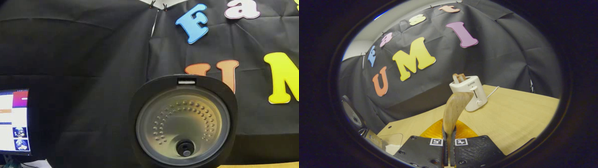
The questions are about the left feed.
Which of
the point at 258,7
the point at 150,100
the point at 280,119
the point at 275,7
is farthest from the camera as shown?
the point at 258,7

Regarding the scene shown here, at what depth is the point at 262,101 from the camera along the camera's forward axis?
23.13 inches

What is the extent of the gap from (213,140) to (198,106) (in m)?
0.100

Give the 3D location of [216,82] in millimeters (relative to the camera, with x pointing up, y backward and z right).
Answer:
(6, -266, 118)

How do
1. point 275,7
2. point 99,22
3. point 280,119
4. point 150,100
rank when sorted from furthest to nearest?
point 99,22
point 275,7
point 280,119
point 150,100

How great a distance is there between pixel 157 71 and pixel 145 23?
1.482ft

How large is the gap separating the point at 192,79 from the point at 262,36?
2.175ft

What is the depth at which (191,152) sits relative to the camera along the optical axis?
0.300 meters

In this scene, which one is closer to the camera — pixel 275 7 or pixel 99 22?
pixel 275 7

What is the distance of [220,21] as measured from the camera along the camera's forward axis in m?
0.845

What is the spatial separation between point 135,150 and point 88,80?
694mm

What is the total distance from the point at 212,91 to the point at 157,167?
0.219 m

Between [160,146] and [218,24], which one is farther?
[218,24]

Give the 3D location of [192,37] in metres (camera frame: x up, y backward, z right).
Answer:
(0.341, -0.954, 0.248)

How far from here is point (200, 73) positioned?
86.5 centimetres

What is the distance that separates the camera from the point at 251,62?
0.668 meters

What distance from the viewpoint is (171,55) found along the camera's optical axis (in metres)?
1.019

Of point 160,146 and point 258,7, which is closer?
point 160,146

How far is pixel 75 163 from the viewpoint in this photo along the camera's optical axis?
0.750 m

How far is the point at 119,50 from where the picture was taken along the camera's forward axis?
1009mm

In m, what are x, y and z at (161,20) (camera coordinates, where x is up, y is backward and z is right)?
(0.567, -1.165, 0.050)

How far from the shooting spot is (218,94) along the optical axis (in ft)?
0.887

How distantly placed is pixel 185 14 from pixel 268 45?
24.83 inches
